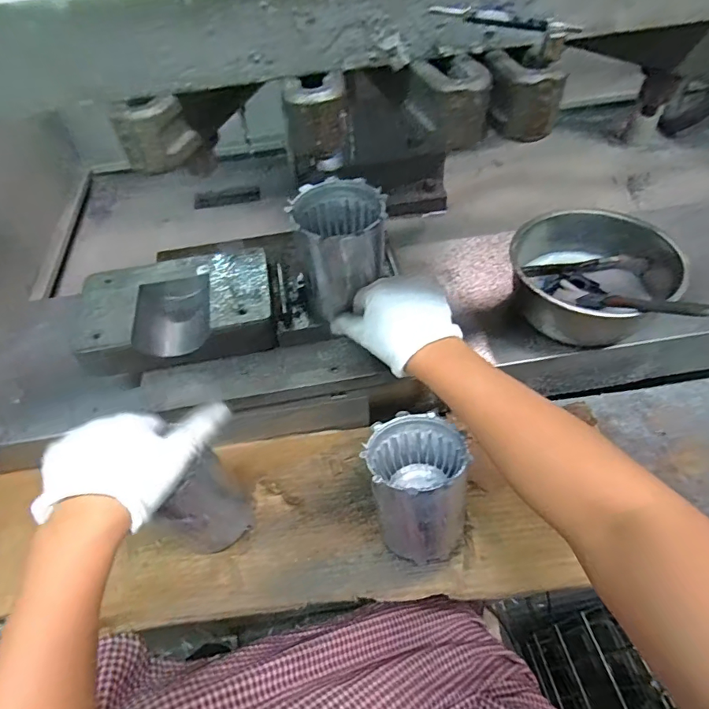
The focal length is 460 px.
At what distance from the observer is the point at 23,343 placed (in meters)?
0.66

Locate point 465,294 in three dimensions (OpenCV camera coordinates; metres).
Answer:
(0.151, -0.077, 0.647)

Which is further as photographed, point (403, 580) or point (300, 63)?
point (403, 580)

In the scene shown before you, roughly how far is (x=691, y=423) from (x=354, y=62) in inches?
21.24

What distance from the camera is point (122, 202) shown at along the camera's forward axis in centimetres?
108.8

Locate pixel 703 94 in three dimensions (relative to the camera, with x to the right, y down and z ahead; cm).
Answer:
(76.3, -55.8, 110.8)

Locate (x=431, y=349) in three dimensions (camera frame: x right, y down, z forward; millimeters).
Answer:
(70, -2, 427)

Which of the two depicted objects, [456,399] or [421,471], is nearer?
[456,399]

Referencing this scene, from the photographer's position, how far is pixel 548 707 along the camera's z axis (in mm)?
474

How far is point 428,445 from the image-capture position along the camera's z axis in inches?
18.08

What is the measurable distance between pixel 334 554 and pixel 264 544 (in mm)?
77

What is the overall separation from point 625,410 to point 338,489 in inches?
14.31

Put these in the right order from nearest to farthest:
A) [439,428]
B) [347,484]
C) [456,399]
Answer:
1. [456,399]
2. [439,428]
3. [347,484]

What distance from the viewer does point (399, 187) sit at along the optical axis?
0.96 m

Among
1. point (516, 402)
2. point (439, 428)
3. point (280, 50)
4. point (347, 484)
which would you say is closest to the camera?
point (280, 50)

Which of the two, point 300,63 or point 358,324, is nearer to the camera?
point 300,63

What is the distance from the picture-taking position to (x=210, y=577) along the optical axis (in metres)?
0.45

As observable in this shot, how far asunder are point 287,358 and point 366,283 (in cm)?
12.0

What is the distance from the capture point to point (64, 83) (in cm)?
22.8

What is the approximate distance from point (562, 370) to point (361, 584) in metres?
0.36

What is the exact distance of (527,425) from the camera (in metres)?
0.35

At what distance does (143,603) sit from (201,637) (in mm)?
846

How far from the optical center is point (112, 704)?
346 millimetres
